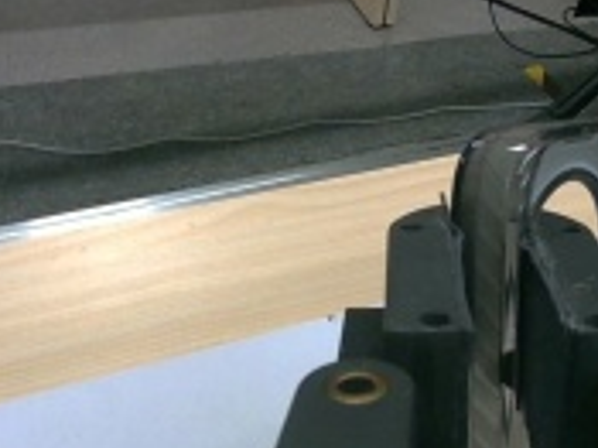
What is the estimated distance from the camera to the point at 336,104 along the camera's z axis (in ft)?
5.07

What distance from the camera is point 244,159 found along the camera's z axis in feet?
4.64

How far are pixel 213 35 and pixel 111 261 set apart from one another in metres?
1.43

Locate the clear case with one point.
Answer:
[589, 169]

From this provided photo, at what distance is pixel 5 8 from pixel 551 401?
1.85m

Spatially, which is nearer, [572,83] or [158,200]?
[158,200]

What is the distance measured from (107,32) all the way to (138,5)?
13.0 centimetres

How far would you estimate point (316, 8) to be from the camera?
181.8 centimetres

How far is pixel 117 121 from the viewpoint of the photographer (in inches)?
57.99

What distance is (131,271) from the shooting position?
342mm

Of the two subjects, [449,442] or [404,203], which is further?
[404,203]

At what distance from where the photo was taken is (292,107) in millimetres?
1526

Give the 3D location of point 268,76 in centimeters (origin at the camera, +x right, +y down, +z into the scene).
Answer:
(-5.8, -31.1, 159.9)

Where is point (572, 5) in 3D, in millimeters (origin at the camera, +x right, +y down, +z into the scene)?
(739, -595, 1915)

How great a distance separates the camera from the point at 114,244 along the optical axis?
354 mm

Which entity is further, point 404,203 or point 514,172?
point 404,203

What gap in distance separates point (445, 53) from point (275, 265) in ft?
4.79

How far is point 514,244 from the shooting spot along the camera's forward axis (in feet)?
0.32
